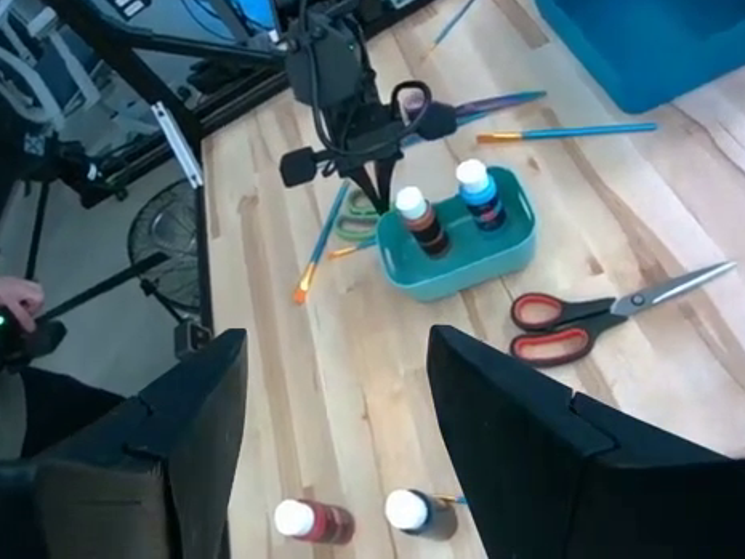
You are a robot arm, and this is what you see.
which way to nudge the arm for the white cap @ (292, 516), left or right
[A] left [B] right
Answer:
A
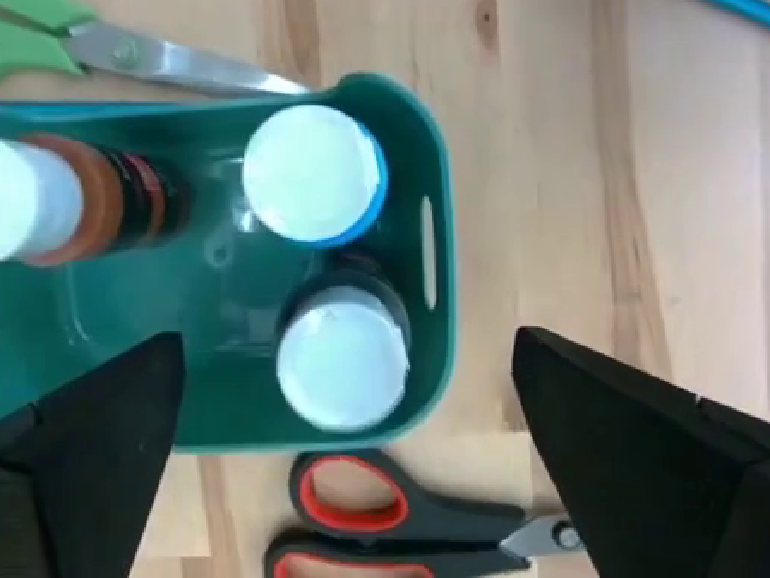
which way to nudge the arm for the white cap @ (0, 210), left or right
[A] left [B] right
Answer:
A
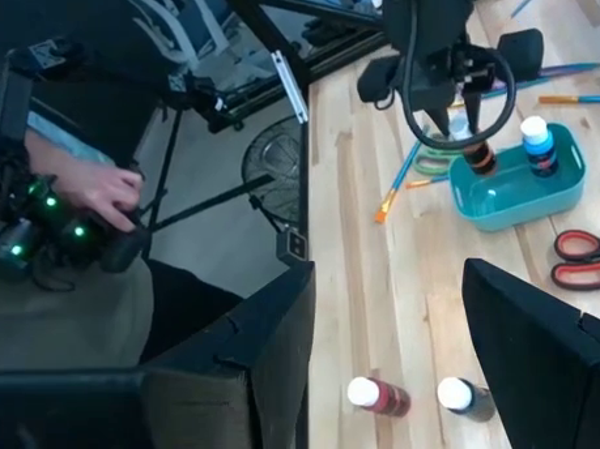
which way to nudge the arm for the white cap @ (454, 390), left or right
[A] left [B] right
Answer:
B
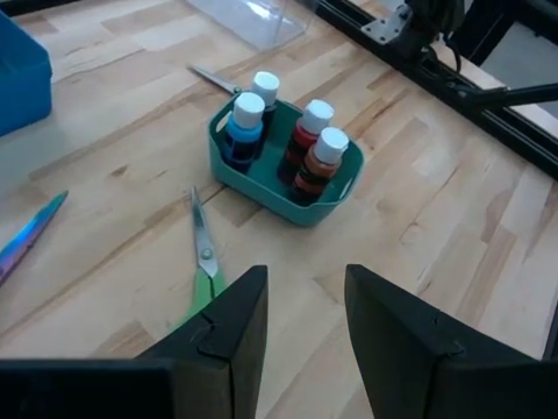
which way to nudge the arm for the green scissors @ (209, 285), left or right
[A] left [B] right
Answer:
A
